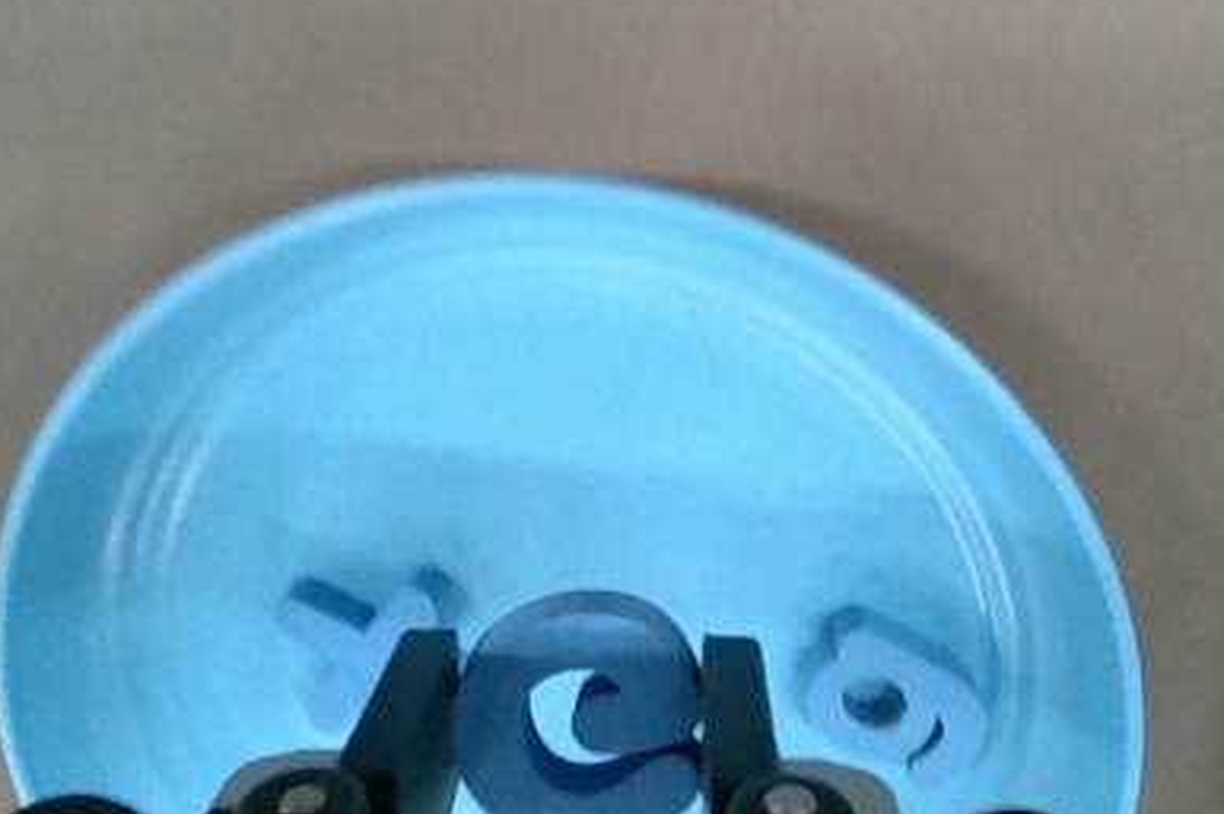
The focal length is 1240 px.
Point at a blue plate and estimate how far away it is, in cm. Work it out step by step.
Location: (522, 389)
Opposite edges: (13, 499), (1090, 517)
Span in the image = sqrt((1090 - 13)^2 + (517 - 499)^2) = 1077 px
Actual span: about 17.4 cm
Distance from the camera = focal length * actual span / span in the image = 1240 * 17.4 / 1077 = 20.0 cm
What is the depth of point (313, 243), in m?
0.19
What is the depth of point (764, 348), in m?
0.21
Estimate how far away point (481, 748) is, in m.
0.15
